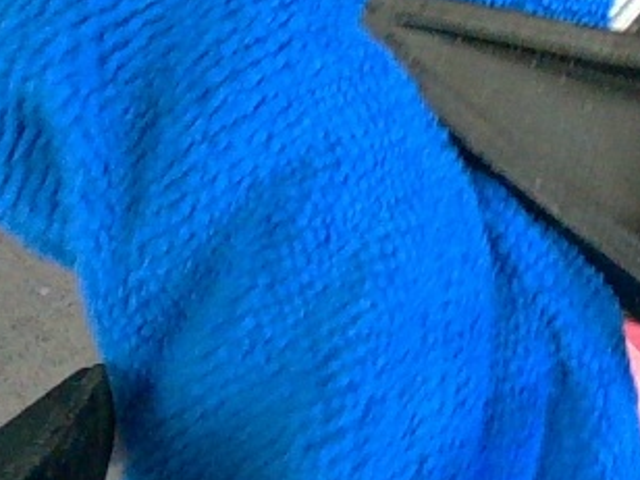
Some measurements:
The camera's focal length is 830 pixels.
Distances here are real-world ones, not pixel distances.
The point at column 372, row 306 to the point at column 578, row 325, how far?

The actual distance between the point at column 372, row 306 and the point at column 578, row 325 is close to 3.4 cm.

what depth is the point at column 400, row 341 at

In this image, the depth of the point at column 400, row 341 is roughly 9.4 cm.

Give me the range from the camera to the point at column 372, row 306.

The point at column 372, row 306 has a depth from the camera of 9.3 cm.

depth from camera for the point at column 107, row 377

The point at column 107, row 377 appears at a camera distance of 9.9 cm.

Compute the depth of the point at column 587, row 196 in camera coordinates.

Seen from the camera, the point at column 587, row 196 lies at a depth of 11.9 cm.

